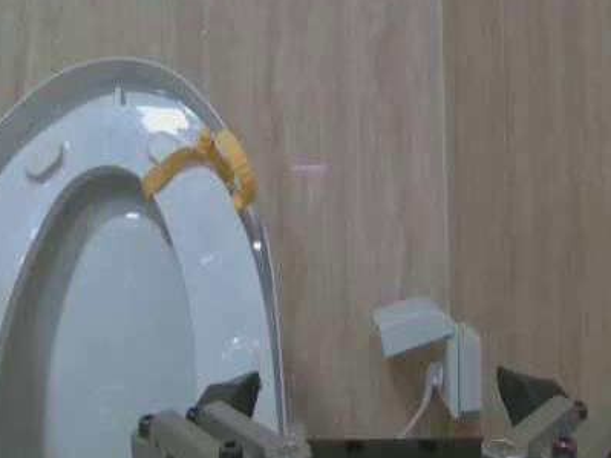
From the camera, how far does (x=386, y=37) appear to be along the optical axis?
0.85 meters

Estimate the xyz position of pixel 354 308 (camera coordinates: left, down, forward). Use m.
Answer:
(-0.087, 0.104, 0.865)

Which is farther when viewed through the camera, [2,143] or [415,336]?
[415,336]

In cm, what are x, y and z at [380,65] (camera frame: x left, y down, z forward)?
(-13.2, -21.4, 85.6)

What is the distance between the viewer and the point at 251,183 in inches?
20.99

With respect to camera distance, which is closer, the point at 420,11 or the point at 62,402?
the point at 62,402

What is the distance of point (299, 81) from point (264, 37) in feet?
0.26

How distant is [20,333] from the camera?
1.800 ft

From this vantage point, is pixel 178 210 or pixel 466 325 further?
pixel 466 325

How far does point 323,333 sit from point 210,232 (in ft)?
1.21

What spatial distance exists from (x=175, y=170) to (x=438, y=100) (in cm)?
49.6

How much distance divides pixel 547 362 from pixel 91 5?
0.79 m

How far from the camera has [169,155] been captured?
56.8 centimetres

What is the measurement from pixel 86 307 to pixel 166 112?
188 mm

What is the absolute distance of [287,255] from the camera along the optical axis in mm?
862

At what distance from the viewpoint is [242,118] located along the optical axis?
0.85m

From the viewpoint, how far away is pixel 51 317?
0.58 m

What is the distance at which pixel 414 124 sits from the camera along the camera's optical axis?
0.86 metres

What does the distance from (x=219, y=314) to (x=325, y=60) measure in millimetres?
451

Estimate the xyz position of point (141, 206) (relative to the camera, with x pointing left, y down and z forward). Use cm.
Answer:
(18.7, -2.0, 59.7)

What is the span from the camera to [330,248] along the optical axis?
86.3 centimetres
